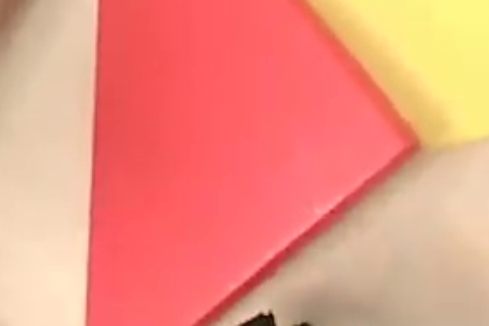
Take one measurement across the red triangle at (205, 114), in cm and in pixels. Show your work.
Actual span ≈ 4.8 cm
Endpoints: (96, 111), (401, 122)
Apparent span = √((401 - 96)² + (122 - 111)²) = 305 px
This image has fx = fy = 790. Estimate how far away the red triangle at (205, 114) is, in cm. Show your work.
Depth = focal length × actual span / apparent span = 790 × 4.8 / 305 = 12.4 cm
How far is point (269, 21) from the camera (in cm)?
12.0
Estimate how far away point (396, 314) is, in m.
0.13
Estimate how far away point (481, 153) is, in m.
0.13
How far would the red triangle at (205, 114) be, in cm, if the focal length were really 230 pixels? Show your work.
Depth = focal length × actual span / apparent span = 230 × 4.8 / 305 = 3.6 cm
